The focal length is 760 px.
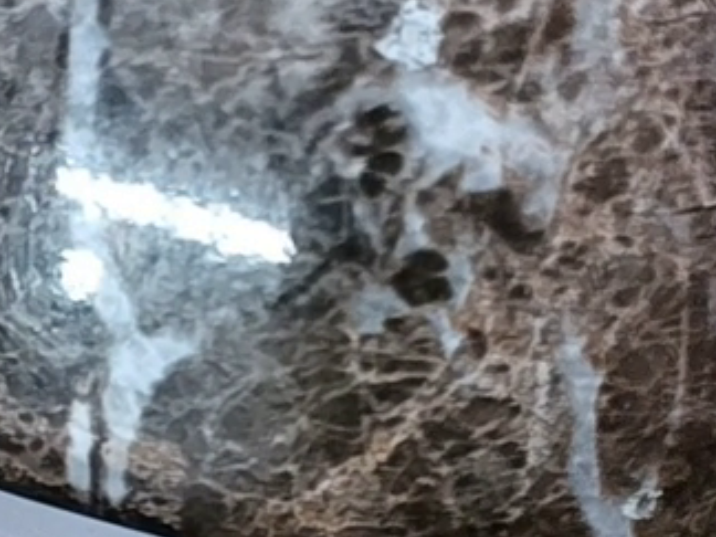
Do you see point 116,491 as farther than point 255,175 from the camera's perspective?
Yes

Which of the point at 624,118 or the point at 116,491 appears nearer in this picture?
the point at 624,118

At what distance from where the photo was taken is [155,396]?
8.4cm

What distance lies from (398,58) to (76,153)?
34 millimetres

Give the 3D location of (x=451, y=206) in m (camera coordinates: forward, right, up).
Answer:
(0.069, 0.009, 0.006)

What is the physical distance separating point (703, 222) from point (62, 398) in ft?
0.242

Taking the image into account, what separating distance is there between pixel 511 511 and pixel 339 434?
0.022m

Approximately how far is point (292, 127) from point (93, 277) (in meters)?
0.029

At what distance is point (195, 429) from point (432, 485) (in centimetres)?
2.8

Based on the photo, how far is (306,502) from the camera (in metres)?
0.086

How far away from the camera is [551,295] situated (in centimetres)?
7.1

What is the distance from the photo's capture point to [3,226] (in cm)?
7.8

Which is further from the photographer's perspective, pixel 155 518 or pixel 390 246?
pixel 155 518

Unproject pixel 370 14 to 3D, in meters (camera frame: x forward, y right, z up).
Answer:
(0.063, 0.001, 0.022)

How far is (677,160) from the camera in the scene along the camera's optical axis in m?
0.063

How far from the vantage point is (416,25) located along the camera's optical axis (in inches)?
2.47

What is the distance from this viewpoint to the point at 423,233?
7.0 centimetres

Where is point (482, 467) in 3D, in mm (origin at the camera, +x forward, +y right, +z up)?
(80, 14, -21)

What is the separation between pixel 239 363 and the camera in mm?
80

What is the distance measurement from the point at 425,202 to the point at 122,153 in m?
0.030

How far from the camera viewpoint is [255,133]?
0.227ft
